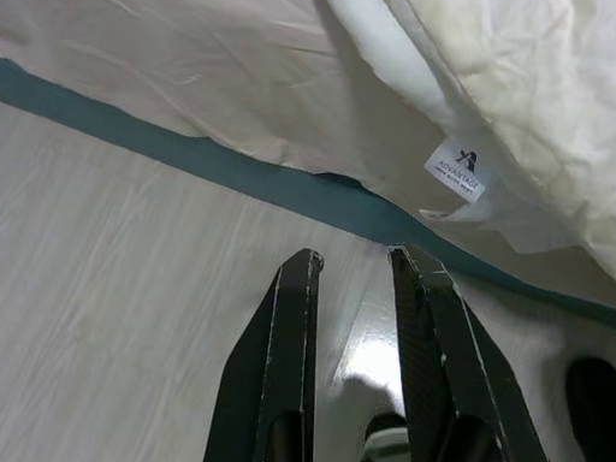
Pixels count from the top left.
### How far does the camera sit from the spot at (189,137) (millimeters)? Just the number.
558

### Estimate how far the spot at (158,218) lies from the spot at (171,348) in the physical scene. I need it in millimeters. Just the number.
188

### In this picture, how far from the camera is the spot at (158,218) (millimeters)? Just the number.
728

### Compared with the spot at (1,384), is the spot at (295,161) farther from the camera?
no

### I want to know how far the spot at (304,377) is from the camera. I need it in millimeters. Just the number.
73

